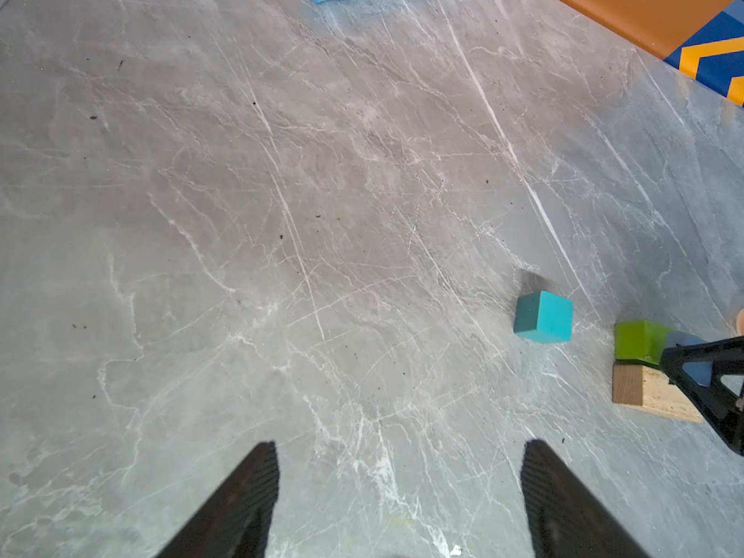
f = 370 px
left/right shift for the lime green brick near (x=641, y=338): right 20 cm
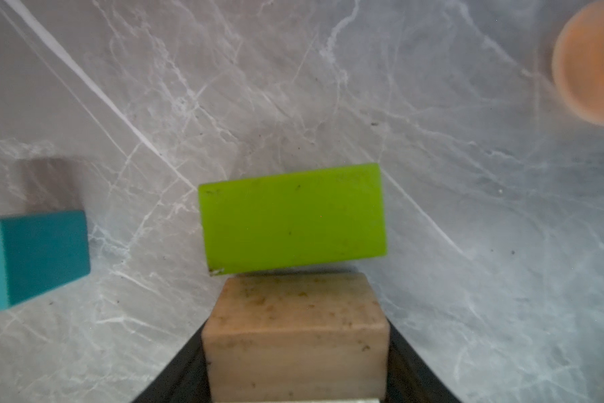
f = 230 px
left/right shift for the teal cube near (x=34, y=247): left 10 cm
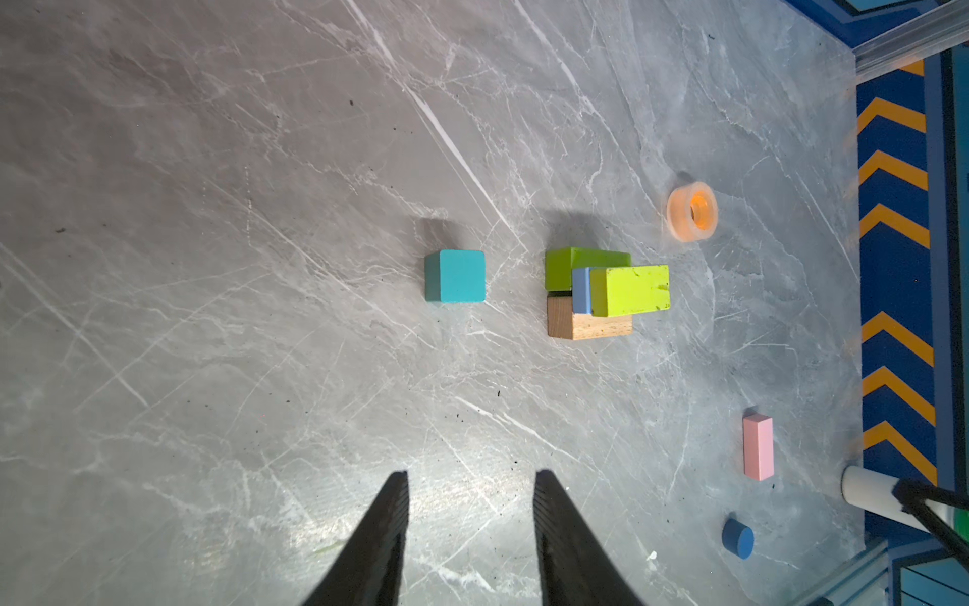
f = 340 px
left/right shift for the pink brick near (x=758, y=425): right 31 cm
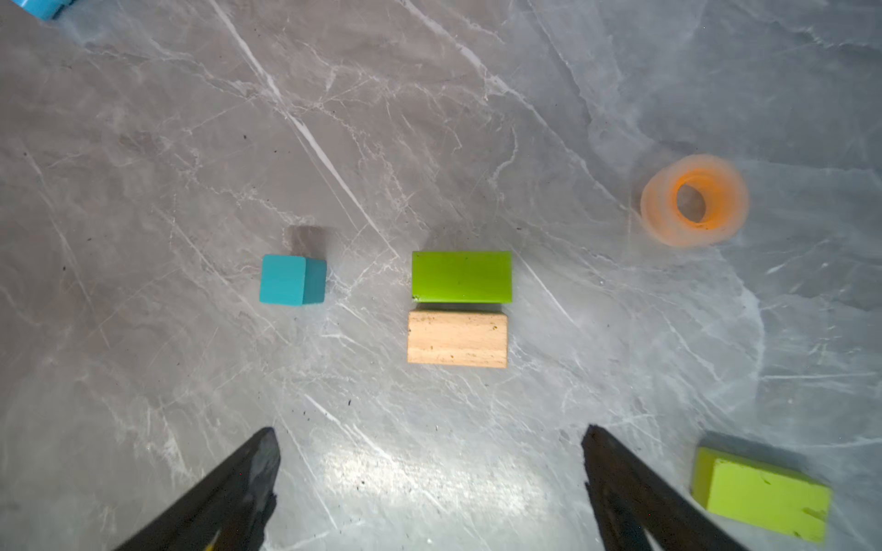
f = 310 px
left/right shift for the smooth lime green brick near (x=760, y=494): right 19 cm
